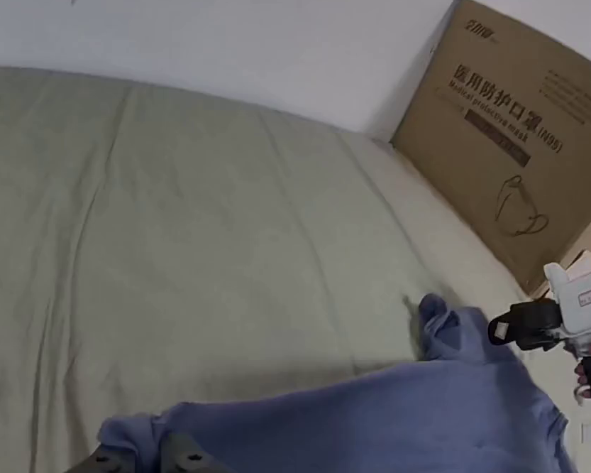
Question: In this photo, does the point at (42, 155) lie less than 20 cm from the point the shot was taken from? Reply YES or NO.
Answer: NO

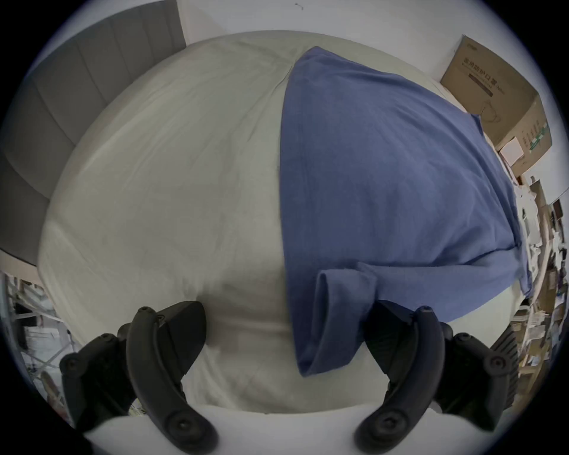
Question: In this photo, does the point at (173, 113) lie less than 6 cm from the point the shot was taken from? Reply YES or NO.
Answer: NO

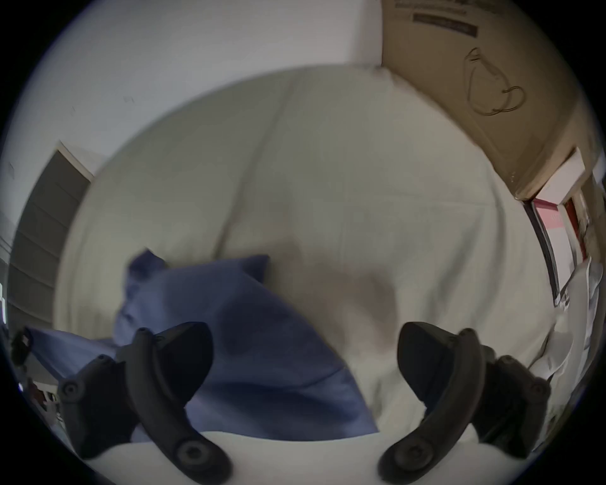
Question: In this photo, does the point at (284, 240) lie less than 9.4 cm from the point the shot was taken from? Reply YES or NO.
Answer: NO

